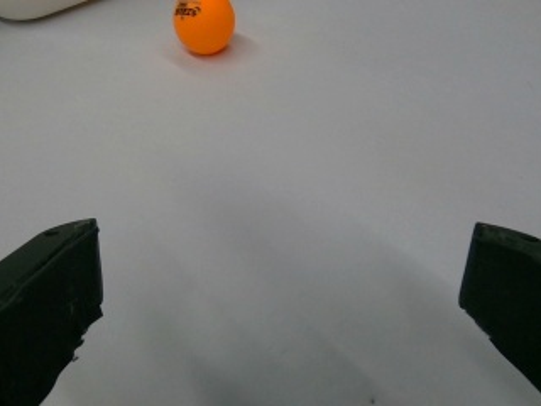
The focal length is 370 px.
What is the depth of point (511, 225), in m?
0.154
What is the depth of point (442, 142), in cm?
18.7
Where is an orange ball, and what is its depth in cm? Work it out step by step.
Pixel: (205, 17)
Edges: (174, 27), (234, 27)
Size in the image = 234 - 174 = 60 px
True size ≈ 3.7 cm
Distance from the camera = focal length × true size / size in the image = 370 × 3.7 / 60 = 22.8 cm
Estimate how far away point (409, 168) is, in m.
0.177
